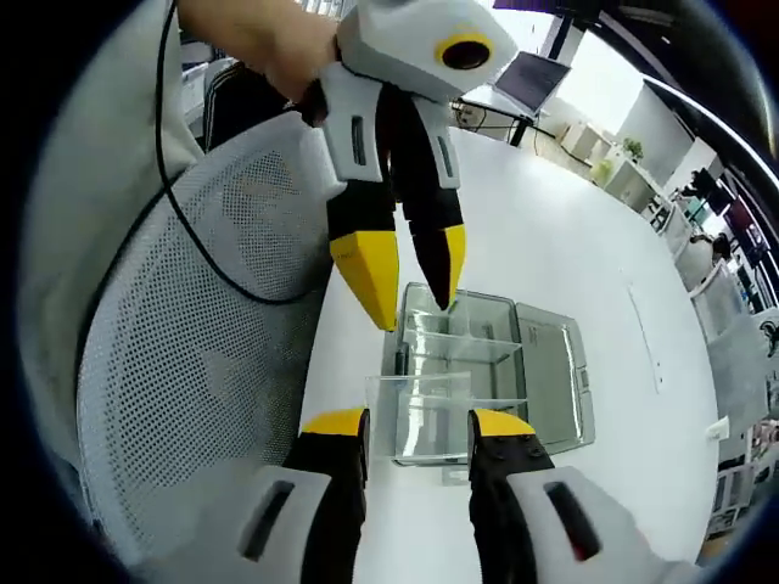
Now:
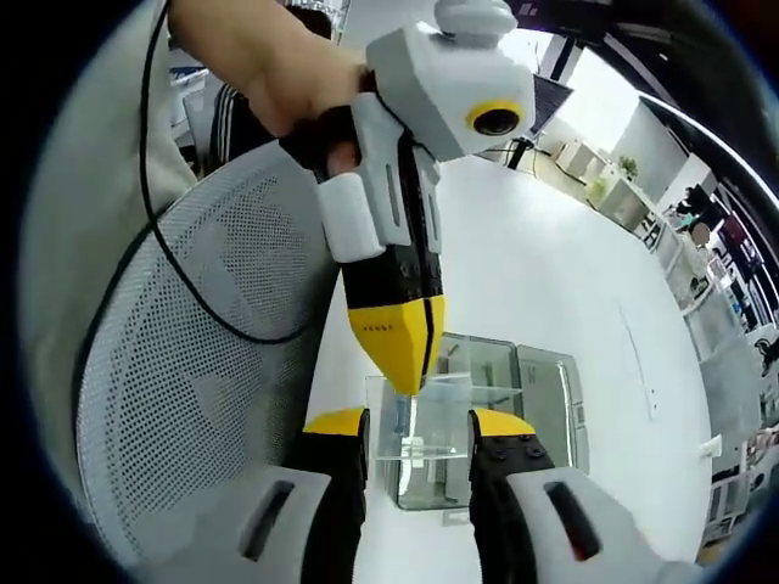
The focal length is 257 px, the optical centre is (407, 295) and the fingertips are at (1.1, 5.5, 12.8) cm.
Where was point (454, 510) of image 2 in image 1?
[454, 467]
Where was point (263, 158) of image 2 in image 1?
[263, 133]
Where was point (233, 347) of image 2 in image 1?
[238, 308]
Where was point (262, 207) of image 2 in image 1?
[263, 177]
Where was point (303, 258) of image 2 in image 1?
[303, 224]
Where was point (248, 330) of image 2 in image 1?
[252, 292]
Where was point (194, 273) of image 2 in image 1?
[202, 235]
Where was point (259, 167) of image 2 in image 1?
[261, 140]
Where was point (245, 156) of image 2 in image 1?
[248, 131]
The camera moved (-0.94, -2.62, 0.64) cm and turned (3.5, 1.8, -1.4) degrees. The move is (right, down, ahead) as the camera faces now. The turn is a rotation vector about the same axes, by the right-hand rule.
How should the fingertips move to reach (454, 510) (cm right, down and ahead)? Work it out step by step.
Match in image 1: (454, 467)
Lens distortion: too large to triangulate
Estimated depth ≈ 14.3 cm
Right of the camera ≈ 3.6 cm
Down from the camera ≈ 16.5 cm
From the fingertips = (right, down, depth) − fingertips = (3.6, 16.5, 14.3) − (1.1, 5.5, 12.8) = (2.5, 11.0, 1.5) cm
Between the fingers? no
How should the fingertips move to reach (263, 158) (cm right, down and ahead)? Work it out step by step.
Match in image 1: (263, 133)
Lens distortion: too large to triangulate
Estimated depth ≈ 18.9 cm
Right of the camera ≈ -13.6 cm
Down from the camera ≈ -13.0 cm
From the fingertips = (right, down, depth) − fingertips = (-13.6, -13.0, 18.9) − (1.1, 5.5, 12.8) = (-14.7, -18.5, 6.1) cm
Between the fingers? no
